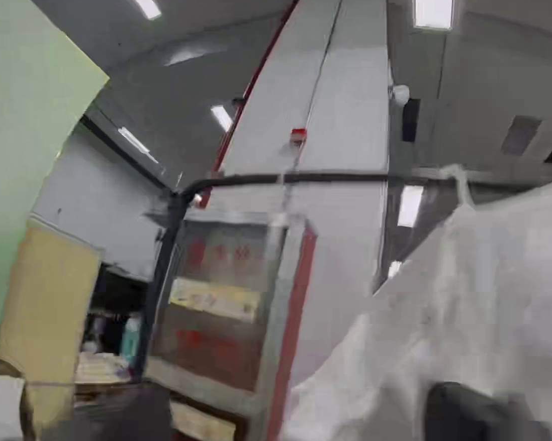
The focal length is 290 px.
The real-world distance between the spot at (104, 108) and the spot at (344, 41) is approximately 4.8 meters.
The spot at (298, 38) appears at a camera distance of 2.2 meters.
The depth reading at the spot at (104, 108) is 4.8 meters.
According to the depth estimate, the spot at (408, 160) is 4.7 meters from the camera.
